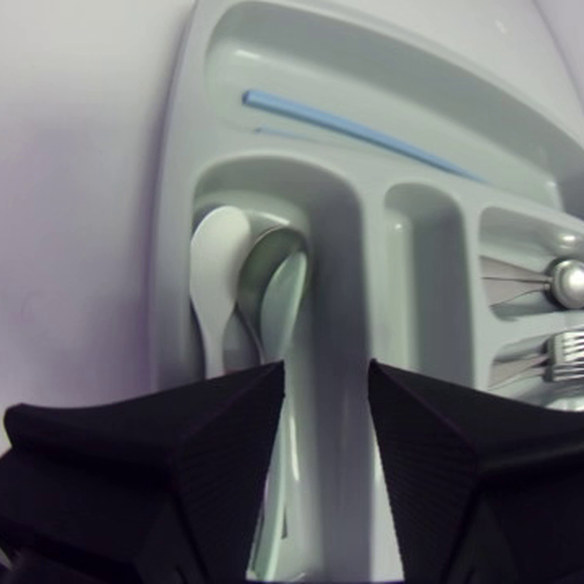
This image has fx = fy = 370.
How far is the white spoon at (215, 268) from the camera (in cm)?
13.1
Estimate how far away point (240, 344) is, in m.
0.132
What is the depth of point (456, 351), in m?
0.146
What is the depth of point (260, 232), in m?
0.141
